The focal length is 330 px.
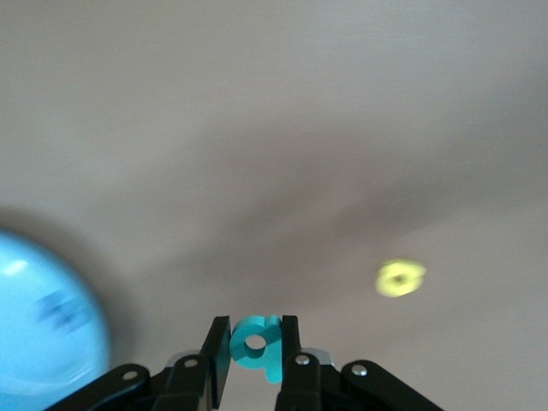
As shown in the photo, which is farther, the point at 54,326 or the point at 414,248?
the point at 54,326

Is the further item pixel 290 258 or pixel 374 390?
pixel 290 258

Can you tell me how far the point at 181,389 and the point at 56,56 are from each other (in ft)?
0.718

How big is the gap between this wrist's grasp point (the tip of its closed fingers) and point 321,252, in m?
0.093

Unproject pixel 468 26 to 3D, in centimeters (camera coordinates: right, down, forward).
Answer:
(10.7, -10.2, 18.3)

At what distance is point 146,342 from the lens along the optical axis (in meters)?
0.286

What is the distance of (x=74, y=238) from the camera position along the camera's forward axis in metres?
0.256

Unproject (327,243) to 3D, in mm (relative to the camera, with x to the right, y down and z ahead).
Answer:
(36, 25, 237)

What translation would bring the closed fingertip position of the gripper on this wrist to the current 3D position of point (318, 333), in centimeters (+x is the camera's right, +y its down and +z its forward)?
(4.4, 3.8, 10.1)

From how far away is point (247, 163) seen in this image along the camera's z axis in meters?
0.222

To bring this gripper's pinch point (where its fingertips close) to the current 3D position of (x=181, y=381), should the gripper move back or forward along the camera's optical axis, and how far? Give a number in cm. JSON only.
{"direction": "back", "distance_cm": 6.0}

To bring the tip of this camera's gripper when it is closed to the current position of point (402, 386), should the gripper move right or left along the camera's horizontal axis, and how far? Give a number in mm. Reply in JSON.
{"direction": "right", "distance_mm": 49}

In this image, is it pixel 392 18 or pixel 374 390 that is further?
pixel 392 18

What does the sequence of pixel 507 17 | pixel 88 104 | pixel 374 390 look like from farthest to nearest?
pixel 88 104
pixel 507 17
pixel 374 390

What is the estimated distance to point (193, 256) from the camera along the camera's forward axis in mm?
252

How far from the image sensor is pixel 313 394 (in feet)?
0.301

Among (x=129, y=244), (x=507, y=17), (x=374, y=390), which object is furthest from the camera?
(x=129, y=244)

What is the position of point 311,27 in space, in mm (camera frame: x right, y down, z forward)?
(20, -105, 191)

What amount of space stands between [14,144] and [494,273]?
0.353 metres

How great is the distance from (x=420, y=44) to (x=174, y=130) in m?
0.159

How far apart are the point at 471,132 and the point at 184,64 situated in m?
0.181

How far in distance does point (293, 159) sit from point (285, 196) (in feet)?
0.086

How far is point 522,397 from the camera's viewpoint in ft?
0.882

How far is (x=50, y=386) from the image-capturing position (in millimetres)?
306

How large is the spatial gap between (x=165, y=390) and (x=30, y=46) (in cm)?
22.9

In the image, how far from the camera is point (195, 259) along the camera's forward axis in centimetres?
25.2

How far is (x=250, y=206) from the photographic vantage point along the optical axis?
233mm
